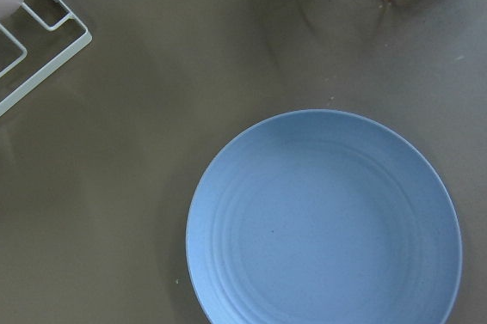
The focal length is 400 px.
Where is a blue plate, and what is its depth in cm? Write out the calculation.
Pixel: (325, 247)
Edges: (187, 248), (460, 248)
Size in the image = 460 - 187 = 273 px
True size ≈ 22.8 cm
Distance = focal length · true size / size in the image = 400 · 22.8 / 273 = 33.4 cm
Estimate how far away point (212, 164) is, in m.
0.337
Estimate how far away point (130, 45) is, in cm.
38.8
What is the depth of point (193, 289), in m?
0.352
